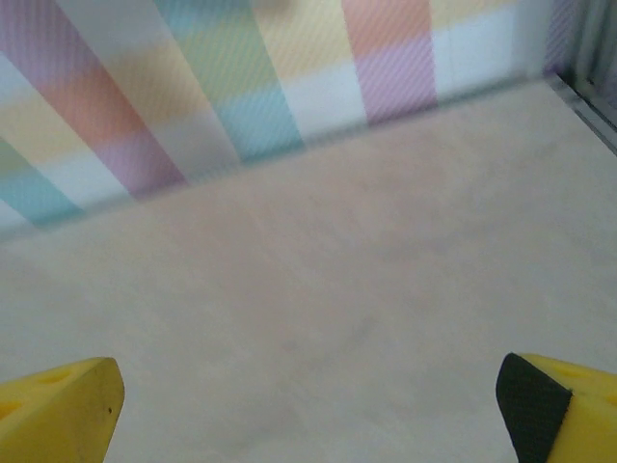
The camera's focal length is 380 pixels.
In terms of depth, which comes first from the camera: the spot at <400, 368> or the spot at <229, 355>? Answer: That's the spot at <400, 368>.
What is the depth value of the spot at <197, 142>? No need to be exact. Answer: Looks like 49 centimeters.
Quick sanity check: the spot at <120, 396> more than 6 centimeters out from the camera? Answer: Yes
So how much further back is the spot at <58, 251> than the spot at <525, 330>, then? No need to be exact. Answer: It's 24 centimeters farther away.
Range to the spot at <241, 152>? No need to be exact. Answer: Its depth is about 51 centimeters.
